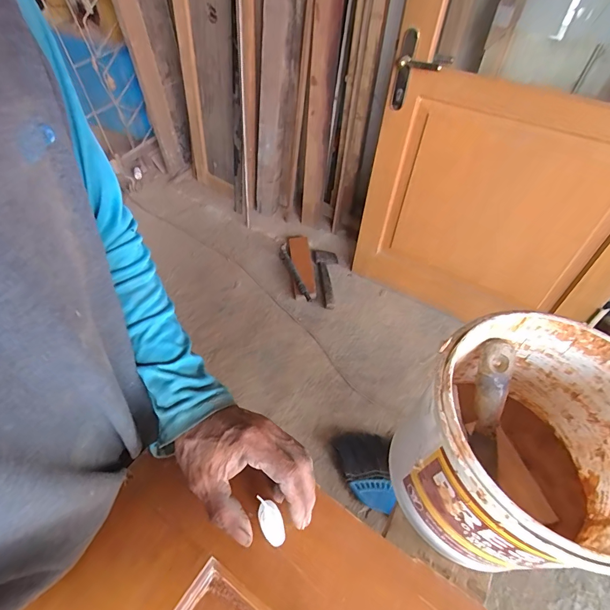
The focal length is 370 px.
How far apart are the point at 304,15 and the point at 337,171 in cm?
57.8

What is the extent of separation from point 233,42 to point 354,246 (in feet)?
3.123

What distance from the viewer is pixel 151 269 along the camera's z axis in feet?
1.315

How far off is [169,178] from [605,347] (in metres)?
2.178

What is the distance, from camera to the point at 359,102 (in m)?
1.371

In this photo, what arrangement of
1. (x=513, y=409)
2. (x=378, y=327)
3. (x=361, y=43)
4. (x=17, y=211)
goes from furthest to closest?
1. (x=378, y=327)
2. (x=361, y=43)
3. (x=513, y=409)
4. (x=17, y=211)

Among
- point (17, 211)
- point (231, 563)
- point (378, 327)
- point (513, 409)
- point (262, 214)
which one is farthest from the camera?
point (262, 214)

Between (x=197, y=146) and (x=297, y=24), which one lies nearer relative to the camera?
(x=297, y=24)

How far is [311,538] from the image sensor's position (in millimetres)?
341

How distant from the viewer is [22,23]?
0.686ft

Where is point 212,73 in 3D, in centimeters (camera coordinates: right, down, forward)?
(-39.4, -98.8, 156.2)

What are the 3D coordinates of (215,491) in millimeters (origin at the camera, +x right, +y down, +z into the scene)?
(-78, 162, 318)

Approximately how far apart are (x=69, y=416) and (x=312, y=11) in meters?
1.498

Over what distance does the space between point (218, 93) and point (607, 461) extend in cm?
177.3

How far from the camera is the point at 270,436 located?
0.341m

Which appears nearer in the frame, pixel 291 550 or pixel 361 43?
pixel 291 550

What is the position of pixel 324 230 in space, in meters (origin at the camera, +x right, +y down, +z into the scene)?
(0.093, -0.364, 1.797)

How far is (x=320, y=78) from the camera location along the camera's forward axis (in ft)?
4.541

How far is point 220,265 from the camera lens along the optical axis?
1.724 m

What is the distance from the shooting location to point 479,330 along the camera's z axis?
1.049ft

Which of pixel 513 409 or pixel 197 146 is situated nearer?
pixel 513 409

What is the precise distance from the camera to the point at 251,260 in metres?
1.736

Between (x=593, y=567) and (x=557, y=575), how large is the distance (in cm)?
114.2
